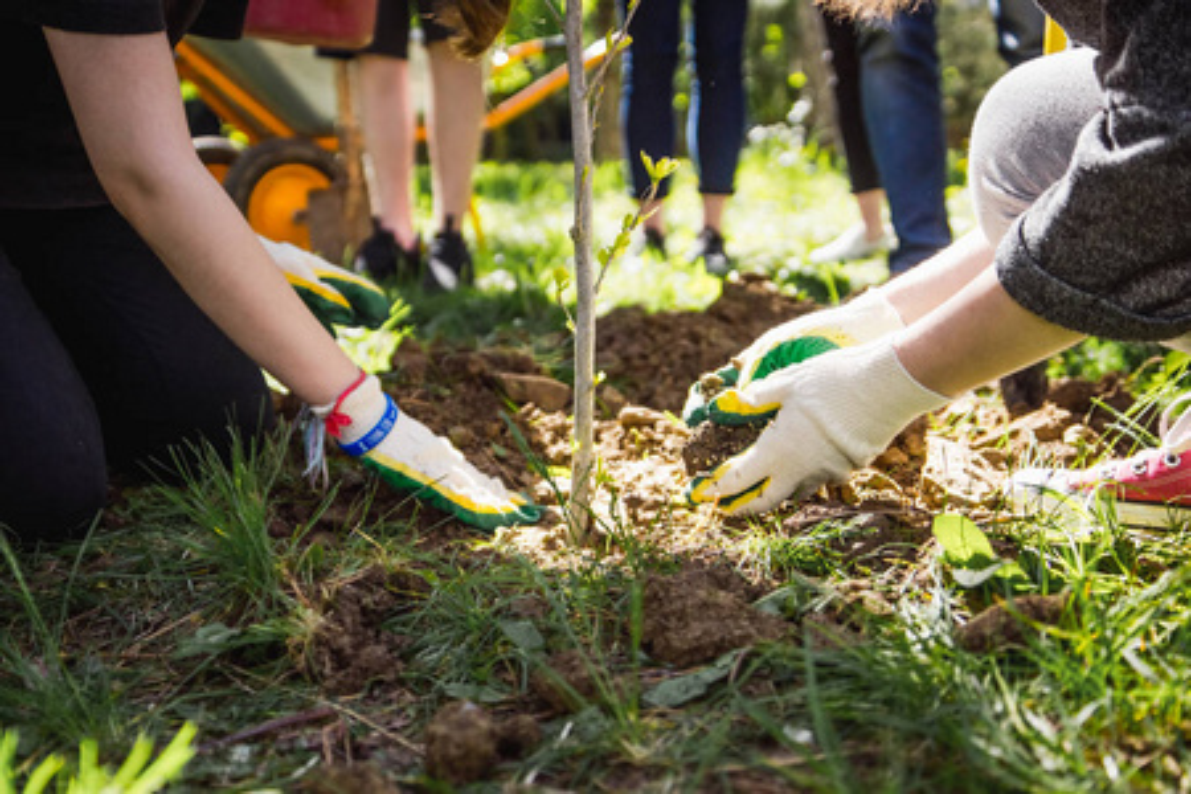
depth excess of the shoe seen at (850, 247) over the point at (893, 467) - 115 centimeters
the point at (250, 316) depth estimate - 184 centimeters
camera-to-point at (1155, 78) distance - 153 centimeters
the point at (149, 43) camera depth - 173 centimeters
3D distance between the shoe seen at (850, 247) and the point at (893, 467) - 121 centimeters
